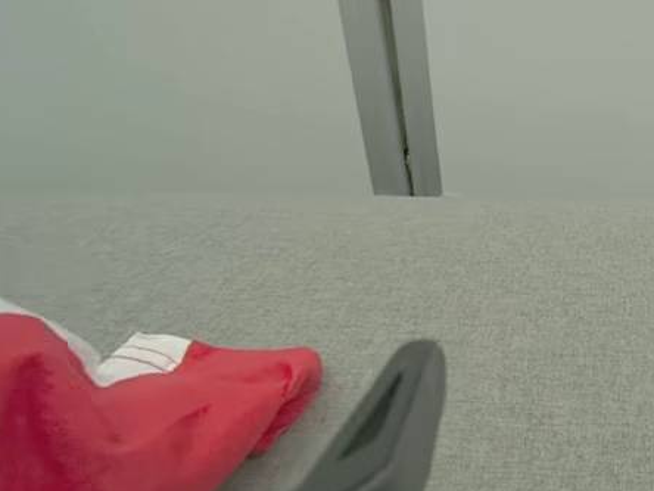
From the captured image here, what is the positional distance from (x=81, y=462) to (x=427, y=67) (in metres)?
0.591

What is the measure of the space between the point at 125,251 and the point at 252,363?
0.625 ft

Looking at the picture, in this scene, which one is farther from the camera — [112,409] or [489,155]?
[489,155]

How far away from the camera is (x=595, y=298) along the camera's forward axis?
32.5 cm

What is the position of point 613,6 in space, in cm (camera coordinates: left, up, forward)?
(-25.9, 22.4, 65.0)

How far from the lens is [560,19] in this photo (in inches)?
26.47

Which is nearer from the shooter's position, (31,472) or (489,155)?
(31,472)

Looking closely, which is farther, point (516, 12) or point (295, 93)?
point (295, 93)

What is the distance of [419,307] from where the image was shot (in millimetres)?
342

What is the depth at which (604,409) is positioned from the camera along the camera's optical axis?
0.257 meters

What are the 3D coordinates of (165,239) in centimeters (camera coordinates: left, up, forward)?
(8.6, 0.2, 45.9)

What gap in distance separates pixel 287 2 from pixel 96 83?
0.750ft

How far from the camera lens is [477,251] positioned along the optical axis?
0.387m

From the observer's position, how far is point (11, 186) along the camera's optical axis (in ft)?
3.127

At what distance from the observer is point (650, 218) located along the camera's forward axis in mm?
402

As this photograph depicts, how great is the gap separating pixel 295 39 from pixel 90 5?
0.201 m

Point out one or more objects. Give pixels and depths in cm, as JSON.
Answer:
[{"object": "small white sewn tag", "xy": [145, 353], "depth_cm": 32.7}]

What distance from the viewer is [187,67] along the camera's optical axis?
82.0 cm
